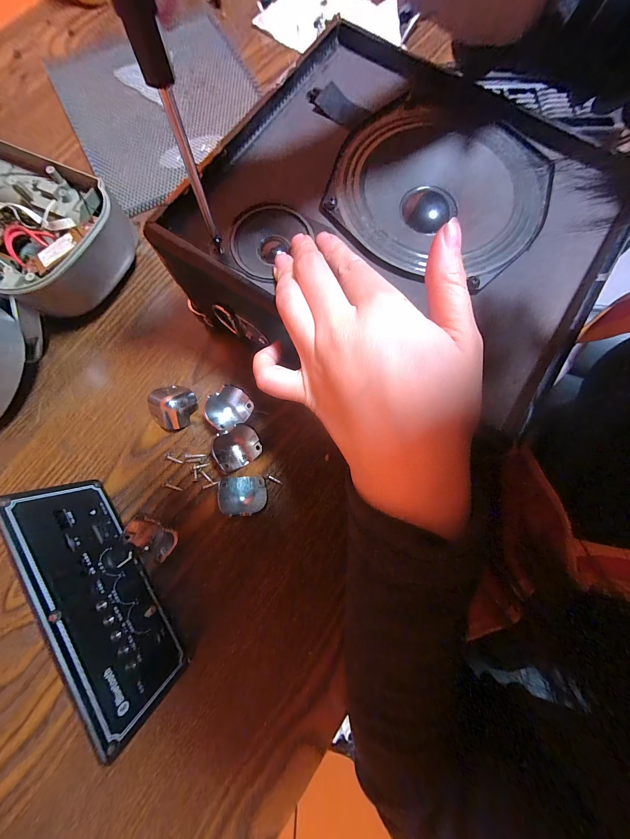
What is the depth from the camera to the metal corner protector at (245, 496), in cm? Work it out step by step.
Edge pixels: (217, 496), (267, 496)
Physical size across the view ≈ 3.8 cm
Size in the image = 267 - 217 = 50 px
Focal length ≈ 280 px
Distance = focal length * physical size / size in the image = 280 * 3.8 / 50 = 21.3 cm
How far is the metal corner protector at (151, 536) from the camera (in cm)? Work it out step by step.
Edge pixels: (125, 526), (173, 551)
Physical size across the view ≈ 4.0 cm
Size in the image = sqrt((173 - 125)^2 + (551 - 526)^2) = 54 px
Distance = focal length * physical size / size in the image = 280 * 4.0 / 54 = 20.7 cm
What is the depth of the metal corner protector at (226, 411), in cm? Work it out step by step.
Edge pixels: (207, 423), (248, 395)
Physical size across the view ≈ 4.0 cm
Size in the image = sqrt((248 - 207)^2 + (423 - 395)^2) = 50 px
Distance = focal length * physical size / size in the image = 280 * 4.0 / 50 = 22.4 cm
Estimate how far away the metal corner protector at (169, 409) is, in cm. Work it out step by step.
Edge pixels: (148, 406), (198, 406)
Physical size across the view ≈ 4.1 cm
Size in the image = 198 - 148 = 50 px
Distance = focal length * physical size / size in the image = 280 * 4.1 / 50 = 23.0 cm
